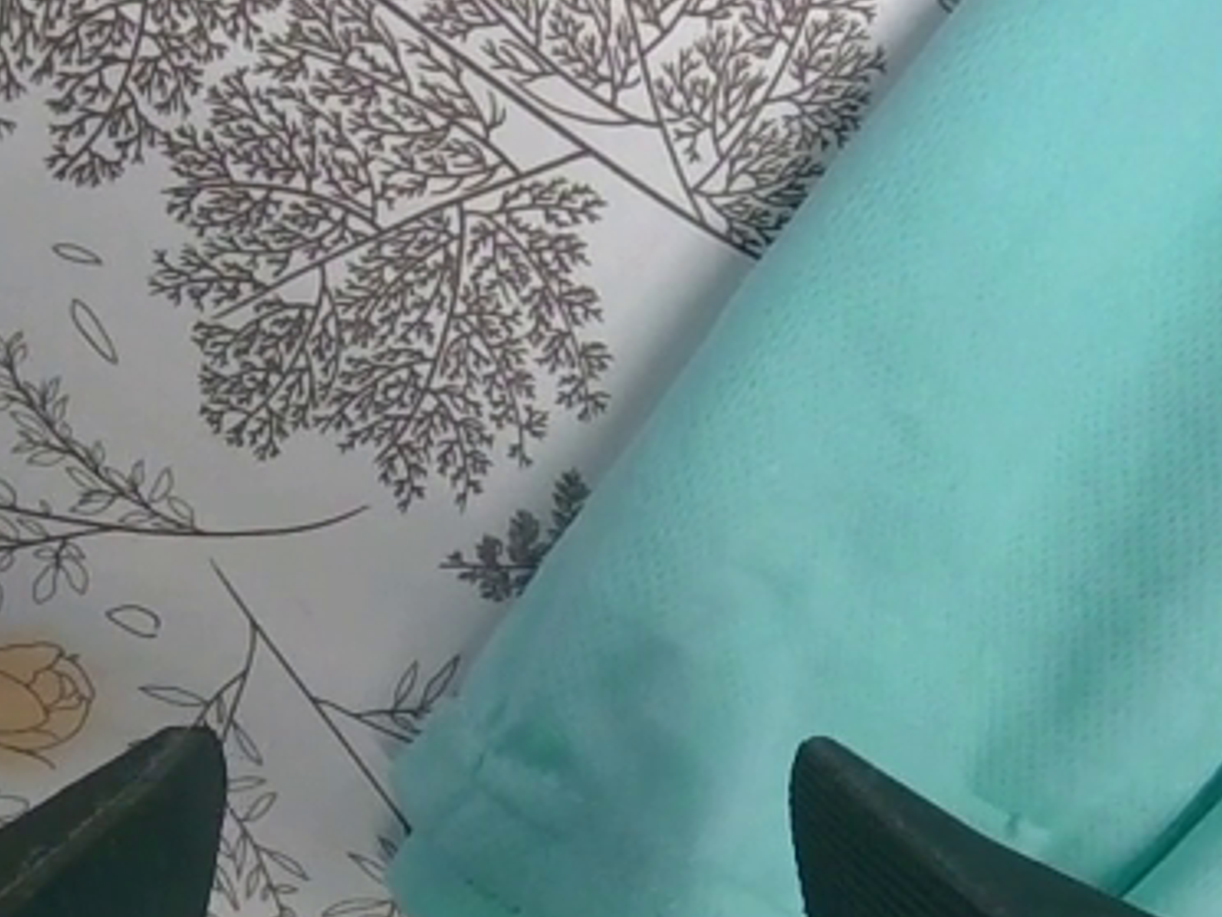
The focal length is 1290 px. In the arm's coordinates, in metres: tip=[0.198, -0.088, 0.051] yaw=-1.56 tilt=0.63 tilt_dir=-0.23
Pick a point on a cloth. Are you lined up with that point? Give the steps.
Cloth: at (1105, 481)
Spot straight below the gripper: (460, 680)
Gap right in the picture ≈ 0.095 m
Gap up in the picture ≈ 0.025 m
Picture right, in the arm's axes = (cos(yaw), sin(yaw)) = (cos(-1.56), sin(-1.56)) = (0.011, -1.000)
Picture up, in the arm's axes = (-sin(yaw), cos(yaw)) = (1.000, 0.011)
Move = gap right × picture right + gap up × picture up = 0.095 × (0.011, -1.000) + 0.025 × (1.000, 0.011) = (0.026, -0.095) m
New position = tip + move = (0.198, -0.088) + (0.026, -0.095) = (0.224, -0.183) m
Distance to move = √(0.026² + (-0.095)²) = 0.098 m
Lined up (within 0.02 m)? 0.098 ≥ 0.02, so no
